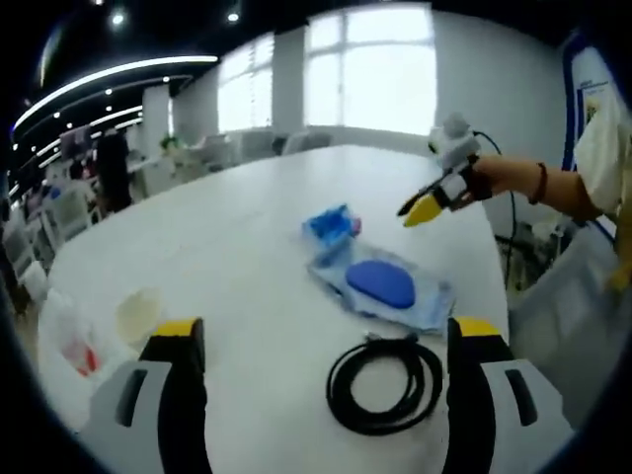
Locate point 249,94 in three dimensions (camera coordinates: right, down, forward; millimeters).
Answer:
(-1327, -2427, 2953)

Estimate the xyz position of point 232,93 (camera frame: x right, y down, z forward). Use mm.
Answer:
(-1787, -2691, 3138)

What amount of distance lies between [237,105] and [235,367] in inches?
166.74

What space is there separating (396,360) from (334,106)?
2.766 m

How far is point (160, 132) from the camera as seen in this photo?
3.492 m

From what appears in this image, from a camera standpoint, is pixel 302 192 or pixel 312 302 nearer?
pixel 312 302

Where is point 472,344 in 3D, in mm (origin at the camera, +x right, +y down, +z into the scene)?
(63, 47, 63)

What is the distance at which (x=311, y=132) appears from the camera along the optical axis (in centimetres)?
261.5

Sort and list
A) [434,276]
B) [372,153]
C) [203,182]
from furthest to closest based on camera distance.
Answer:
[372,153] > [203,182] > [434,276]

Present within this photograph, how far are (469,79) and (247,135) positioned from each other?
2.599m

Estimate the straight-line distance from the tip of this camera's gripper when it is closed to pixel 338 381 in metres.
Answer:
0.098

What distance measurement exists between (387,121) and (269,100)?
1.968 meters

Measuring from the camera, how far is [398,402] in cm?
14.3

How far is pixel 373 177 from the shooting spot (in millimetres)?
837

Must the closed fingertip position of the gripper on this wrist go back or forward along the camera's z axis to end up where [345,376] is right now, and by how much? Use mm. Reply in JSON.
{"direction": "forward", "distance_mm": 43}

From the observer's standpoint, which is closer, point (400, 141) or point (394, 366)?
point (394, 366)

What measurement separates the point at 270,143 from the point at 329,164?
5.765ft

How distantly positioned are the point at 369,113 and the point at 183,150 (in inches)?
104.20

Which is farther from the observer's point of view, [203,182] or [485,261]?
[203,182]

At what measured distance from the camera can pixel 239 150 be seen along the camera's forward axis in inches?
87.38

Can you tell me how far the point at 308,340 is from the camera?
21.6 centimetres

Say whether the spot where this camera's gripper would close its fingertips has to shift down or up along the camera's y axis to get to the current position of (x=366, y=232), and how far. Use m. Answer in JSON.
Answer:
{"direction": "up", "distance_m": 0.049}

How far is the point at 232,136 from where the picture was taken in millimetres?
2346

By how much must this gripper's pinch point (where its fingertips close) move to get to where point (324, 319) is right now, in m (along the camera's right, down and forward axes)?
(0.002, 0.057, 0.119)

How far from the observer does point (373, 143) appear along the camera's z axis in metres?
2.277

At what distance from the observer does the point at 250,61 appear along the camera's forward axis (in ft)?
8.611

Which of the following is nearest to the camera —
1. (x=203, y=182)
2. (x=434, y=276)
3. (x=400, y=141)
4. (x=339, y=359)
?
(x=339, y=359)
